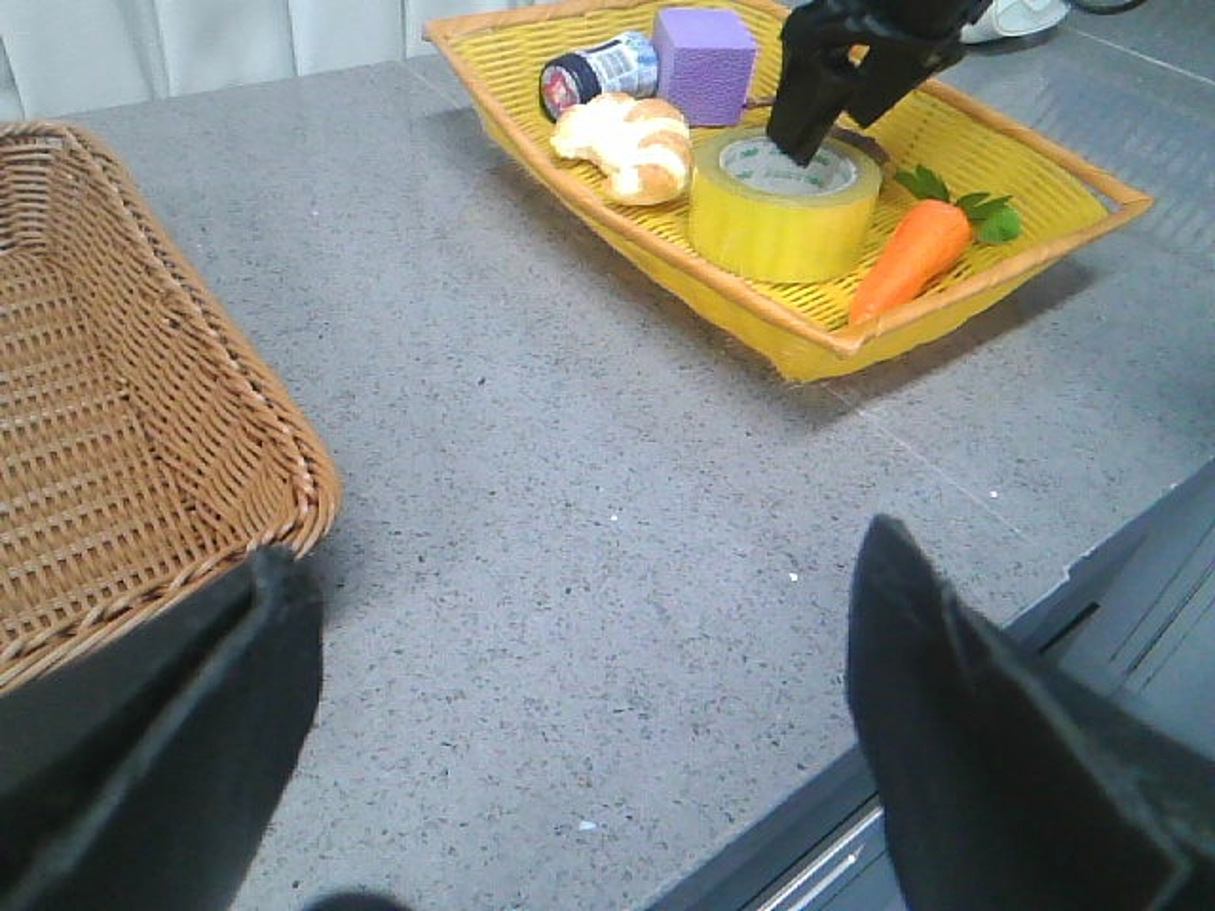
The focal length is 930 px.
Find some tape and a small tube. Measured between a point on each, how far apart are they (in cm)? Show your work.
Tape: at (785, 205), depth ~ 51.3 cm
Small tube: at (593, 76), depth ~ 64.4 cm
Gap across the image ~ 16.0 cm
Depth gap = 64.4 - 51.3 = 13.1 cm
Distance = sqrt(gap across the image**2 + depth gap**2) = sqrt(16.0**2 + 13.1**2) = 20.7 cm
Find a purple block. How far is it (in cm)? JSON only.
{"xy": [703, 63], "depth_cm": 65.2}
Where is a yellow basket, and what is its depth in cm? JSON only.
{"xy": [798, 348], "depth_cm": 44.7}
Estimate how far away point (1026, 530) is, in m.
0.425
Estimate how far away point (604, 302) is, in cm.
53.0
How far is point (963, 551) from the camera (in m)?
0.412
